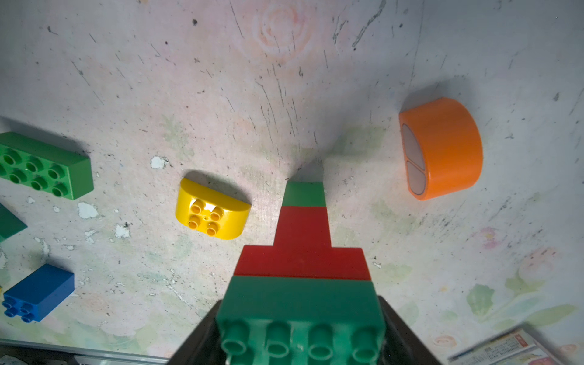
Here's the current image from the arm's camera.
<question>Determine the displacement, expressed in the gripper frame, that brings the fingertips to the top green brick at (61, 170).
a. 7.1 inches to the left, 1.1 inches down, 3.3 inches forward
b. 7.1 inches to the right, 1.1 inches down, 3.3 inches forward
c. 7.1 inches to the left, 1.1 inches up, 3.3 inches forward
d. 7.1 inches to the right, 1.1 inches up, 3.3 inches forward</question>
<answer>c. 7.1 inches to the left, 1.1 inches up, 3.3 inches forward</answer>
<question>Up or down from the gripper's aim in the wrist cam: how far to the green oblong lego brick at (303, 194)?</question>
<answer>0.7 inches up</answer>
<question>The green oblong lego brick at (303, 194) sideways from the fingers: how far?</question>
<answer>0.2 inches to the right</answer>
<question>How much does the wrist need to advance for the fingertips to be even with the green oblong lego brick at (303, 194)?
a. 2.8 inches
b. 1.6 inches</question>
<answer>a. 2.8 inches</answer>
